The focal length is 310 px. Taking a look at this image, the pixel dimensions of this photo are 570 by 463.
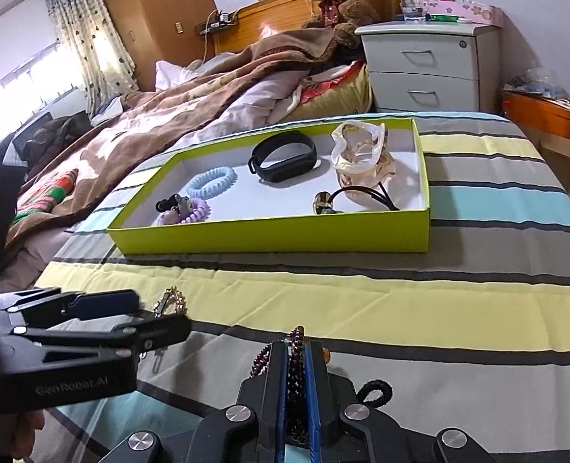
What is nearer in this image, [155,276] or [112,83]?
[155,276]

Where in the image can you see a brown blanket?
(173, 99)

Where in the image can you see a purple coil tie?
(194, 212)

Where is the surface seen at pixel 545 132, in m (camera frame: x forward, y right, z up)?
(0.764, 0.885, 0.385)

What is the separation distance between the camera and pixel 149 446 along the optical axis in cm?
5.6

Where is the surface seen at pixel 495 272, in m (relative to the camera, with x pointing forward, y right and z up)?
(0.155, 0.125, -0.021)

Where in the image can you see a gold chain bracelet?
[171,300]

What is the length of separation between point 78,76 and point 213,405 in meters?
2.973

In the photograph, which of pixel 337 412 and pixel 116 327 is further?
pixel 116 327

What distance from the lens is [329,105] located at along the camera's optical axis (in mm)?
947

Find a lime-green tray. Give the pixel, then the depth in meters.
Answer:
(275,239), 0.212 meters

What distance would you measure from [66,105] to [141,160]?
7.498 ft

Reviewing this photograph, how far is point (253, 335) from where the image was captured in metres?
0.173

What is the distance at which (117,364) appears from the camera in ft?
0.350

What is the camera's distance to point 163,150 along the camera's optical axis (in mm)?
706

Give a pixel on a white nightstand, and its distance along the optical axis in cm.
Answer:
[428,66], 79.9 cm

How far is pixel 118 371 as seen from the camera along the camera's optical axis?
0.107m

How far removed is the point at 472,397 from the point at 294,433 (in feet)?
0.273

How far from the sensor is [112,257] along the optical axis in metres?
0.292

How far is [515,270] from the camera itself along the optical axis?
0.151m

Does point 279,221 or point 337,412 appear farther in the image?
point 279,221

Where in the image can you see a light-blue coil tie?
(211,182)

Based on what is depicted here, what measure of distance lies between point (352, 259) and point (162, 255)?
0.166 meters
